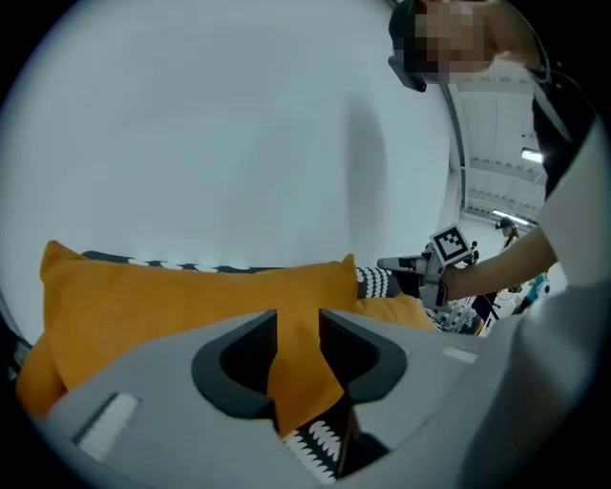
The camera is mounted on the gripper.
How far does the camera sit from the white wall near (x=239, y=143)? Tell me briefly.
The camera is 23.3 centimeters from the white wall near (x=239, y=143).
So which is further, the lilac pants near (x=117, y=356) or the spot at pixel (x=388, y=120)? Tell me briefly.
I don't see any lilac pants in this image.
